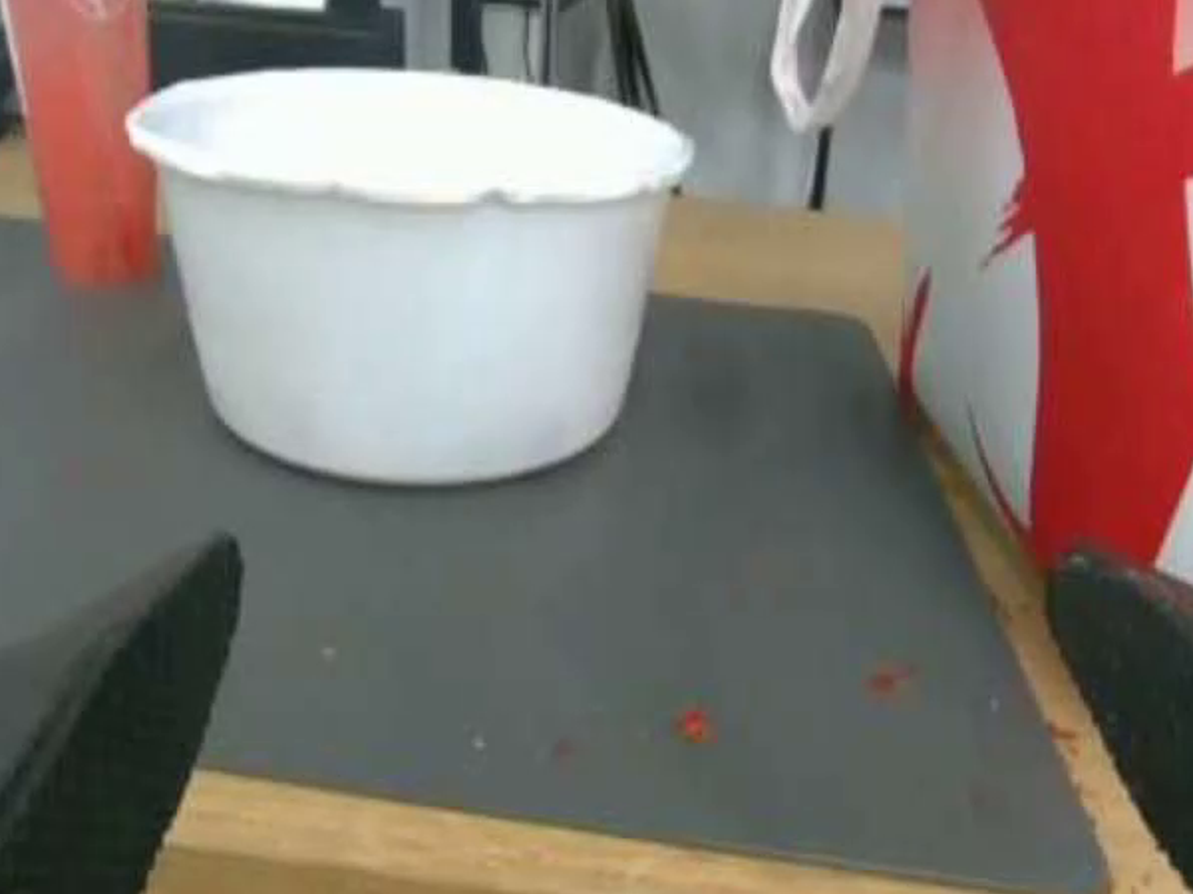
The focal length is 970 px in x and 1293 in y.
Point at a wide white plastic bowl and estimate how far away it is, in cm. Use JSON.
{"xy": [416, 253], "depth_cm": 32.9}
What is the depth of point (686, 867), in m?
0.23
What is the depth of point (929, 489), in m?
0.41
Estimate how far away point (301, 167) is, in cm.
49.4
